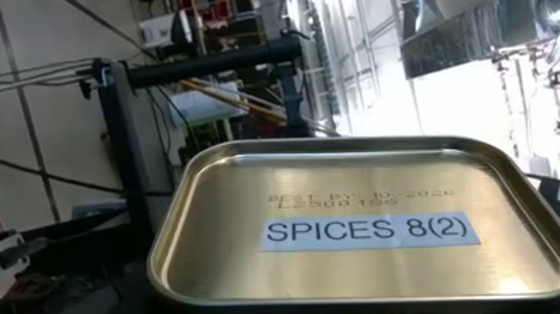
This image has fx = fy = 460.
Prompt: Tell which is farther away: the spot at (x=540, y=30) or the spot at (x=325, y=82).
Response: the spot at (x=325, y=82)

Prompt: please estimate depth for the spot at (x=267, y=185)
In m, please.
Response: 0.09 metres

Prompt: Estimate, in the real 3D scene, the distance from the spot at (x=378, y=292) to the spot at (x=487, y=19). In m, please.
Response: 3.08 metres

Prompt: Does the spot at (x=487, y=19) appear deeper in the image than the spot at (x=239, y=28)?
Response: no

Prompt: As seen in the photo, which lies farther from the camera: the spot at (x=354, y=47) or the spot at (x=378, y=292)?
Response: the spot at (x=354, y=47)

